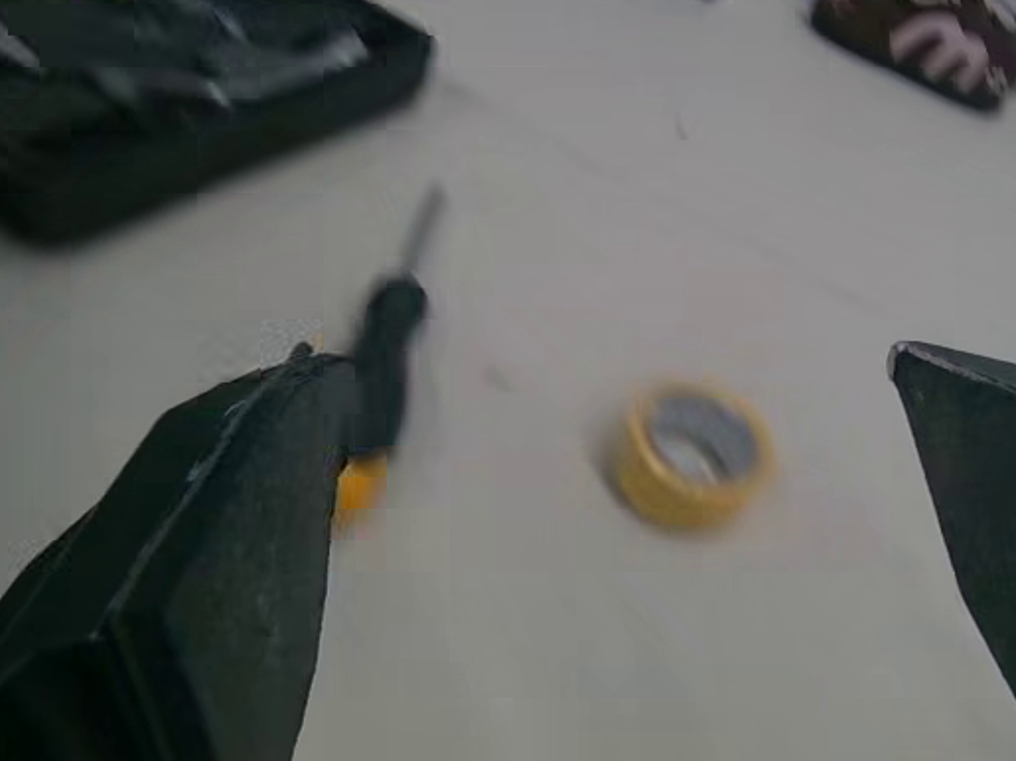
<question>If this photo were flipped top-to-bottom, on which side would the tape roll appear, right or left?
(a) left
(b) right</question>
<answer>(b)</answer>
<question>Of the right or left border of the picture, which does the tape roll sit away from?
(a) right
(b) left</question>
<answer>(b)</answer>
